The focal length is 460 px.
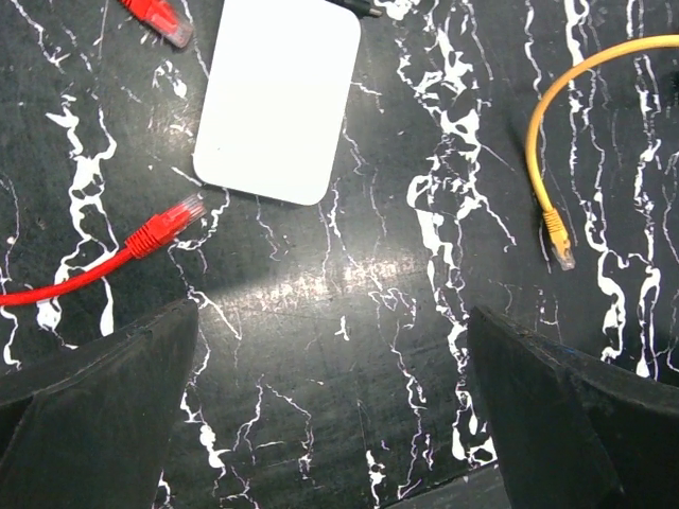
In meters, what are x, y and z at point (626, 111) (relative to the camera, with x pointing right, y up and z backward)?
(0.211, 0.105, -0.335)

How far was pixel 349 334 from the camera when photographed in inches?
11.26

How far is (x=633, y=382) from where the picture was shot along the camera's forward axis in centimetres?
8.4

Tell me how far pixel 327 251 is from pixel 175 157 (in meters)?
0.099

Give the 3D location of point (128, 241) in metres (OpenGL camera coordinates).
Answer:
(-0.107, 0.007, -0.232)

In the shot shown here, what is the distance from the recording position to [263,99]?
229 millimetres

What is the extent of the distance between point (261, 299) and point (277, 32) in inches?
5.59

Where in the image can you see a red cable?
[25, 297]

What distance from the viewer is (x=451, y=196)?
297mm

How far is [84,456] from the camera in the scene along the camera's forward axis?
8.4cm

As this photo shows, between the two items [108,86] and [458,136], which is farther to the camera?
[458,136]

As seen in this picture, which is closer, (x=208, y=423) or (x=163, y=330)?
(x=163, y=330)

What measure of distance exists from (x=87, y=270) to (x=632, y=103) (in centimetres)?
37.9

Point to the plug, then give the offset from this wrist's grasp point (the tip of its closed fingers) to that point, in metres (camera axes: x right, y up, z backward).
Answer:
[559,239], offset (0.153, 0.030, -0.163)

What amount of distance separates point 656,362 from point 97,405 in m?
0.432

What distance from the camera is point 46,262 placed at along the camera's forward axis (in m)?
0.227

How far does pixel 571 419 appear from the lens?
0.277 feet

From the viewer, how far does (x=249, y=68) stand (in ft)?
0.737

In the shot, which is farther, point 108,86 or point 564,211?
point 564,211
